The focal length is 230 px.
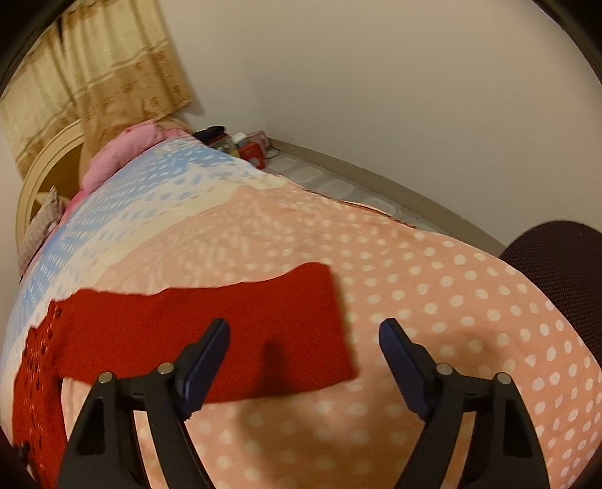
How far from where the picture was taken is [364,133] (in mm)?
1068

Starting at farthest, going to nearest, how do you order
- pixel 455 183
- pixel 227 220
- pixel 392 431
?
pixel 455 183, pixel 227 220, pixel 392 431

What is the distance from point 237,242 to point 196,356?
18.9cm

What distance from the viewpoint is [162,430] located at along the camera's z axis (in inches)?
1.61

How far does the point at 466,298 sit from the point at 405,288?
5.2 cm

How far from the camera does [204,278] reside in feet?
0.733

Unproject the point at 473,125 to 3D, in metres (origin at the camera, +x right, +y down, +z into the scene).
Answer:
(0.623, -0.487, 0.563)

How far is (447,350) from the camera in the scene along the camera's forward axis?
0.121m

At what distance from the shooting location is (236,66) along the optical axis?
130.5 cm

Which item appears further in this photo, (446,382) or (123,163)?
(123,163)

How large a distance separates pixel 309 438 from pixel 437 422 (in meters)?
0.090

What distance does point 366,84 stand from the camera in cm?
82.5

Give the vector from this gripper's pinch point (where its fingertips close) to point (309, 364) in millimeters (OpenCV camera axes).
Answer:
(3, 31, 8)

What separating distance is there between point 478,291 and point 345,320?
0.109 metres

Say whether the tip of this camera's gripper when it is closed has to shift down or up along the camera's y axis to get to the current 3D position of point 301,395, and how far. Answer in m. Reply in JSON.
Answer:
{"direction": "down", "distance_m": 0.048}

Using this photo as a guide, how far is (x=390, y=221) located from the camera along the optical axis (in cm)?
23.8

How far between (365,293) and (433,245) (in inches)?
3.22

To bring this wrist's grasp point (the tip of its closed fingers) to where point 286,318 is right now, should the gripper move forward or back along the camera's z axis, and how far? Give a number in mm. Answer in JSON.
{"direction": "forward", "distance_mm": 36}

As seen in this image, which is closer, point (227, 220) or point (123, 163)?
point (227, 220)

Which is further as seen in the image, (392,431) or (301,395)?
(301,395)

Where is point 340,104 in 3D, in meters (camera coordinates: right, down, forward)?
(0.201, -0.838, 1.039)

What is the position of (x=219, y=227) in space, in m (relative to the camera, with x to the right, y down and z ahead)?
(-0.108, -0.040, 0.284)

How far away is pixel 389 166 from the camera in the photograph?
1.091m

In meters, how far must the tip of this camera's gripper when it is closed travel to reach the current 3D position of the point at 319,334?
0.029

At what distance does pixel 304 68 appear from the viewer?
99.9cm

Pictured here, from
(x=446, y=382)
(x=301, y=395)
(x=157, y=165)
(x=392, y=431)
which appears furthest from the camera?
(x=157, y=165)

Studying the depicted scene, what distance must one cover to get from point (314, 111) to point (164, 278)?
1384mm
